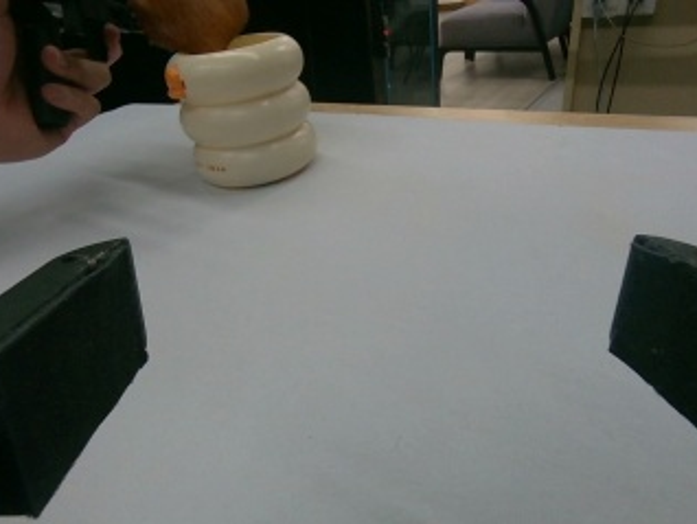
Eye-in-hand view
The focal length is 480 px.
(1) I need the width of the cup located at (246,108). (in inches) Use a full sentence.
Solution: Measured across, the cup located at (246,108) comes to 3.9 in.
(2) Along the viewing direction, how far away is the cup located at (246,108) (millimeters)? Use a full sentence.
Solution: The estimated depth of the cup located at (246,108) from the camera is 340 mm.
